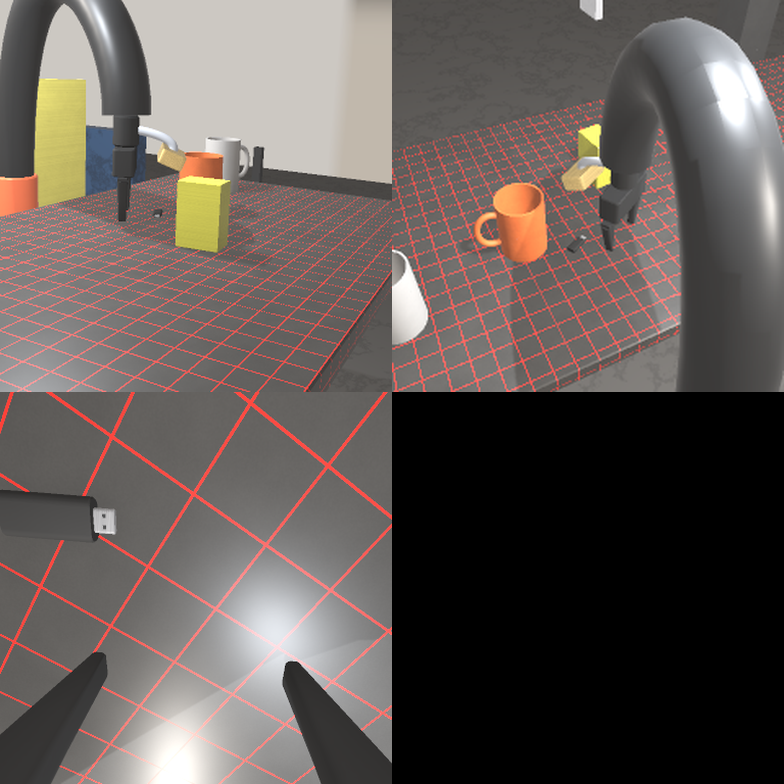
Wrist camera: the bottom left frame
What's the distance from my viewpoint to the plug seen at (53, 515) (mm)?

~88 millimeters.

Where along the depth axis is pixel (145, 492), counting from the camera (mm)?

~91 millimeters.

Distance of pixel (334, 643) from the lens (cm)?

~11.0 centimeters.

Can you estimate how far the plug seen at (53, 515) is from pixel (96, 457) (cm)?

~2.3 centimeters.

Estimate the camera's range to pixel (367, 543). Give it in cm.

~9.5 centimeters.

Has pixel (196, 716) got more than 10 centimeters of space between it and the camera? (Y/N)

Y.

